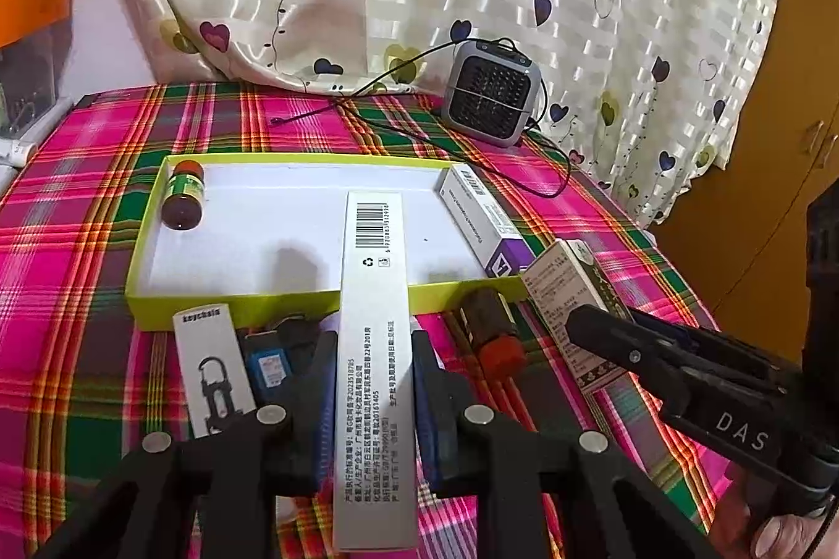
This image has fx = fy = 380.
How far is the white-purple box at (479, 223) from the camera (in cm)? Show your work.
Real size: about 4.0 cm
Endpoints: (463, 235), (502, 208)
Size in pixels = sqrt((502 - 463)^2 + (235 - 208)^2) = 47 px
Depth = focal length * real size / size in pixels = 380 * 4.0 / 47 = 32.3 cm
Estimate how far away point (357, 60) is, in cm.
52.1
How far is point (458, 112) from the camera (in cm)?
48.6
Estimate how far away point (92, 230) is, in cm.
24.2
